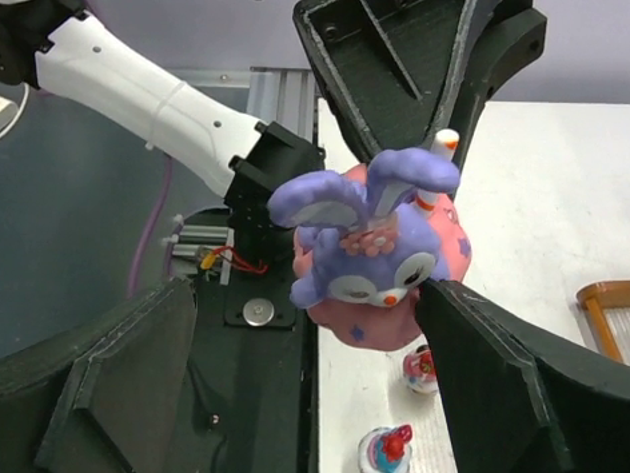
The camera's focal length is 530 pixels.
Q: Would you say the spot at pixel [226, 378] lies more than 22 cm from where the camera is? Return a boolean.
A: true
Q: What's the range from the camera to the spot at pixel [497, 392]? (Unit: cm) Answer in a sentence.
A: The camera sees the spot at pixel [497, 392] at a depth of 9.7 cm.
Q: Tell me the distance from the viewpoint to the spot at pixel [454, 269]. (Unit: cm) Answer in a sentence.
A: The camera sees the spot at pixel [454, 269] at a depth of 15.3 cm.
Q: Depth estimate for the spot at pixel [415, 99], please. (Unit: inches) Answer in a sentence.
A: The distance from the camera to the spot at pixel [415, 99] is 7.1 in.
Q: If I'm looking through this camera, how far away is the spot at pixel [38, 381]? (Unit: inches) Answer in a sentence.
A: The spot at pixel [38, 381] appears at a camera distance of 2.9 in.
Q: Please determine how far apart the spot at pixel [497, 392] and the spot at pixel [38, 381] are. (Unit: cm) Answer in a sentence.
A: The Euclidean distance from the spot at pixel [497, 392] to the spot at pixel [38, 381] measures 7.6 cm.
